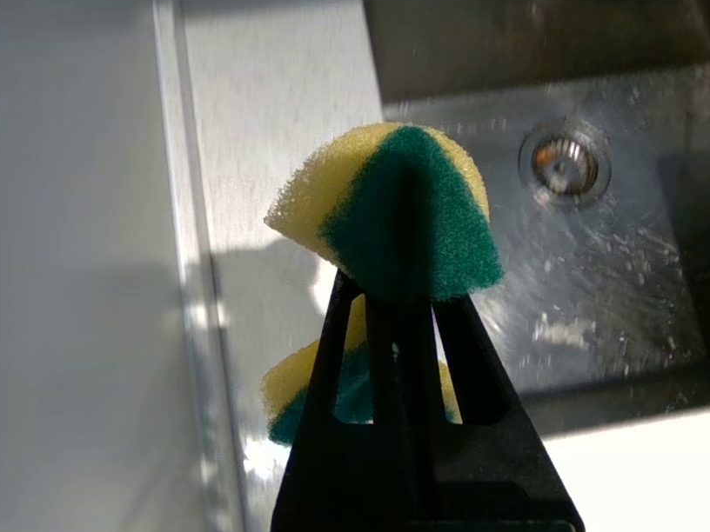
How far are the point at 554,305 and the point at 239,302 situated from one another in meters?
0.385

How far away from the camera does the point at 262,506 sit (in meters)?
0.400

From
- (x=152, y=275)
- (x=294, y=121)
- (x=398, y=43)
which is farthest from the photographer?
(x=398, y=43)

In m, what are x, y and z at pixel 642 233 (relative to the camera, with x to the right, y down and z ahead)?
(0.342, -0.039, 0.681)

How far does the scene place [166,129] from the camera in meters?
0.458

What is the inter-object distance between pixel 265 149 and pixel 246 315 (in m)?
0.138

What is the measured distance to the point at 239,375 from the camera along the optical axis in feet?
1.383

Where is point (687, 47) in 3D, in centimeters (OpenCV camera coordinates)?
(38.6, -25.4, 66.6)

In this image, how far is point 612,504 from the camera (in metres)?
0.408

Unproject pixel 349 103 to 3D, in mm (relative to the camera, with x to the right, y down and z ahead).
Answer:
(-6, -136, 477)

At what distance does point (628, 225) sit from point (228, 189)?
0.485m

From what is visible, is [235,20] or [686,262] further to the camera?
[686,262]

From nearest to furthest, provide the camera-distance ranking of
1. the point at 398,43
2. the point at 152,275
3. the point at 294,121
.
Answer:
the point at 152,275 → the point at 294,121 → the point at 398,43

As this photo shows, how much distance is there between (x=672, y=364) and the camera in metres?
0.634

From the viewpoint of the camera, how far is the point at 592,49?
0.646 metres

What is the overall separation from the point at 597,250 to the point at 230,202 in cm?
44.5

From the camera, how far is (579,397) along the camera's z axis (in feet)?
2.013

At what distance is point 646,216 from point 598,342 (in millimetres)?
173

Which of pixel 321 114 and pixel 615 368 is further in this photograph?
pixel 615 368

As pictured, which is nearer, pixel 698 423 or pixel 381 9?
pixel 698 423

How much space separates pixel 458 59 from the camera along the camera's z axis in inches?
24.66

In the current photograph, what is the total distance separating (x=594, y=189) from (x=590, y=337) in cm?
18.6

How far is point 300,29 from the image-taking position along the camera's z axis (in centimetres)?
48.7
